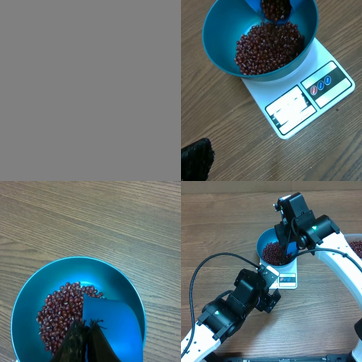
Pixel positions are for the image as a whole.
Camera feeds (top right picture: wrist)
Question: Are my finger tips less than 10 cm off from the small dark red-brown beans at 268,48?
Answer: No

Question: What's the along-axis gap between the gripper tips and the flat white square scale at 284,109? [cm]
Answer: The flat white square scale at 284,109: 15.9 cm.

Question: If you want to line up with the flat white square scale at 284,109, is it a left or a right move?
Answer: I'm going with left.

